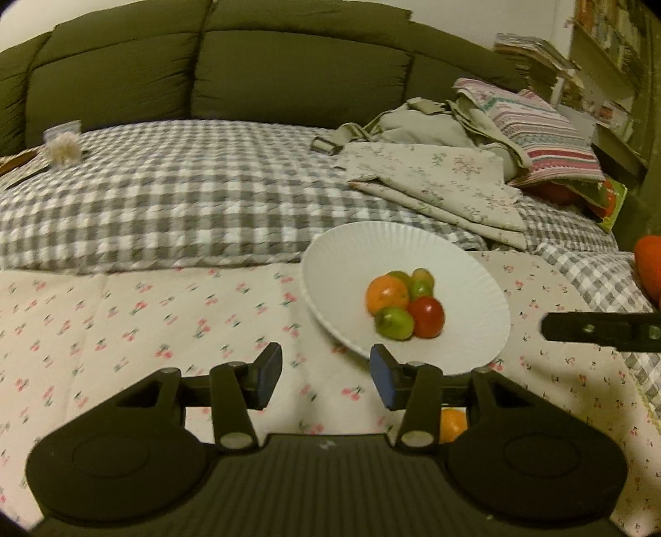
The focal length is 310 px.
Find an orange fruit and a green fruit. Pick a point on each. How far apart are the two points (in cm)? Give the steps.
Orange fruit: at (386, 291), depth: about 27.0 cm
Green fruit: at (393, 323), depth: about 24.6 cm
Difference across the image: about 2.5 cm
Depth difference = 27.0 - 24.6 = 2.4 cm
Straight-line distance = sqrt(difference across the image^2 + depth difference^2) = sqrt(2.5^2 + 2.4^2) = 3.5 cm
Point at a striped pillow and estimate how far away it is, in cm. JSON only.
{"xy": [561, 155], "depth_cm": 47.8}
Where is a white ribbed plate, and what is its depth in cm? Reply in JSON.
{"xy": [347, 256], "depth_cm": 32.8}
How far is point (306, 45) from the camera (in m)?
0.631
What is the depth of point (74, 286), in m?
0.257
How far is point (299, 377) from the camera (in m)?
0.231
